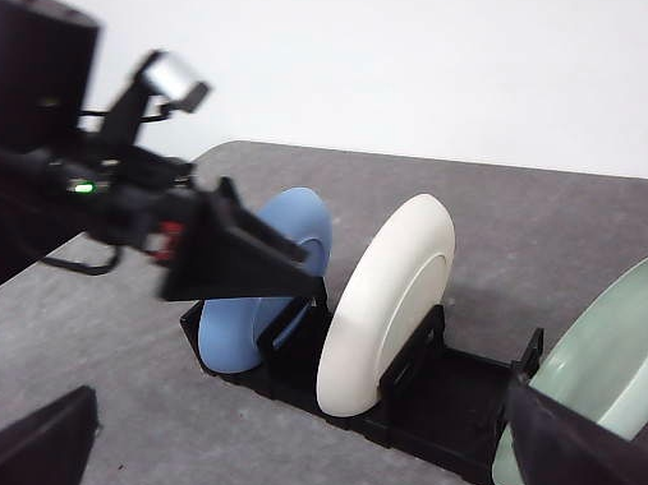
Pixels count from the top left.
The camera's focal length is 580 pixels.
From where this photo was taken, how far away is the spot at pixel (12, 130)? It's roughly 299 millimeters from the lens.
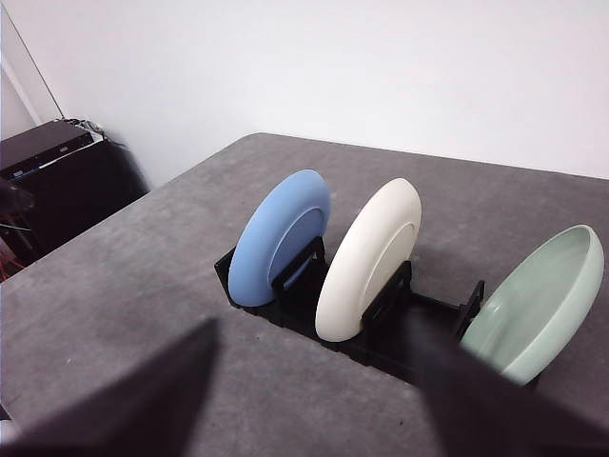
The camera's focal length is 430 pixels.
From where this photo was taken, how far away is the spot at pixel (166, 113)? It's roughly 1421 millimeters from the lens.
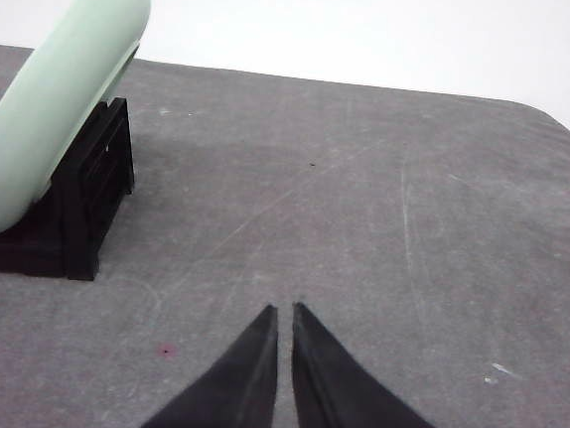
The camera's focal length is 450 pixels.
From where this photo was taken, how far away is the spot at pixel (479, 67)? It's roughly 684 millimeters from the lens.
